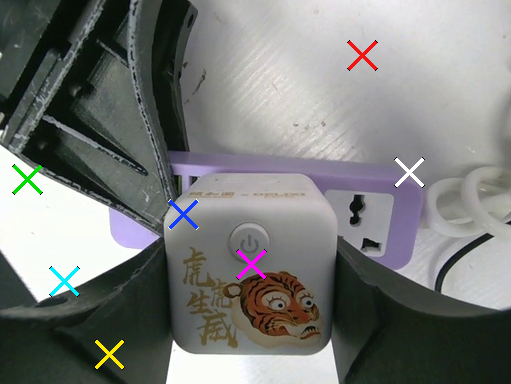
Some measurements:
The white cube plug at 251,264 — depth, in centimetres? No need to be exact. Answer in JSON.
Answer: {"result_cm": 11}
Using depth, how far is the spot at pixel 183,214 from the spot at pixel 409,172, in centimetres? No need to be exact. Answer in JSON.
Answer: {"result_cm": 14}
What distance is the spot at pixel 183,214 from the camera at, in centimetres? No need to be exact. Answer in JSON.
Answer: {"result_cm": 10}
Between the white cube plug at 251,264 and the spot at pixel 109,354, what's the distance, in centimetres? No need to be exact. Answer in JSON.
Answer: {"result_cm": 5}
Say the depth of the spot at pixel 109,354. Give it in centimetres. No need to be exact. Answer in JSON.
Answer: {"result_cm": 7}
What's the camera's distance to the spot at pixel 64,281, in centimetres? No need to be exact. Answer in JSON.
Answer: {"result_cm": 27}
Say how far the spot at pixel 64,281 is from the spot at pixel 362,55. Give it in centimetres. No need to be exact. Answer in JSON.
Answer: {"result_cm": 27}
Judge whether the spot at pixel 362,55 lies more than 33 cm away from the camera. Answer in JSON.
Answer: {"result": false}
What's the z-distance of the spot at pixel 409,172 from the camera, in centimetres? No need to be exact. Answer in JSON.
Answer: {"result_cm": 19}
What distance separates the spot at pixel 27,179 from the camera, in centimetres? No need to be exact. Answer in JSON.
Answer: {"result_cm": 27}
